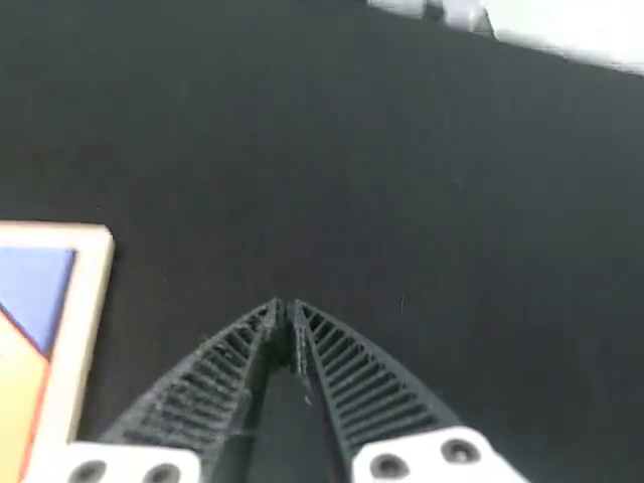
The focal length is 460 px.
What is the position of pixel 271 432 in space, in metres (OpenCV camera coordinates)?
(-0.017, 0.076, 0.176)

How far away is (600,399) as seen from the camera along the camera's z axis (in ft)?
0.686

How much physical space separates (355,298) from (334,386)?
0.119 meters

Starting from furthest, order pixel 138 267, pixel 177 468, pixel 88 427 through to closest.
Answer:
1. pixel 138 267
2. pixel 88 427
3. pixel 177 468

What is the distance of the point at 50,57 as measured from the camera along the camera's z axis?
257 millimetres

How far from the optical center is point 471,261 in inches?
9.33

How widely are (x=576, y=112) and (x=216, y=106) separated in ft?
0.819

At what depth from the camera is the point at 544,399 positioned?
204mm

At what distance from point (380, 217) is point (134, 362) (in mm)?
135

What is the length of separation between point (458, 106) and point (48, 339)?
265 millimetres

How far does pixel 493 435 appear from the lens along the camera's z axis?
0.625ft

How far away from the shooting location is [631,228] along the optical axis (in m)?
0.273

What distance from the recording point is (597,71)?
36.0cm

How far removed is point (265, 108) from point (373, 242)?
104mm

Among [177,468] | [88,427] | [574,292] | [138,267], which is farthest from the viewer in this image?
[574,292]

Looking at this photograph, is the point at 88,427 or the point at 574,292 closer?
the point at 88,427

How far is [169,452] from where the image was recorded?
74mm

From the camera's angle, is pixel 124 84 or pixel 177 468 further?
pixel 124 84

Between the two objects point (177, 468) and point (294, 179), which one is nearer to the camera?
point (177, 468)

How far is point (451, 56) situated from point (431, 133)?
0.282 ft

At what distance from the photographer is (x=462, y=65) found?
329 millimetres

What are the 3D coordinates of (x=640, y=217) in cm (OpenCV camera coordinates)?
(19.8, -1.0, 28.0)

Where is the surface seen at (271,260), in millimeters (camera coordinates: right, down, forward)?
(-21, 12, 214)
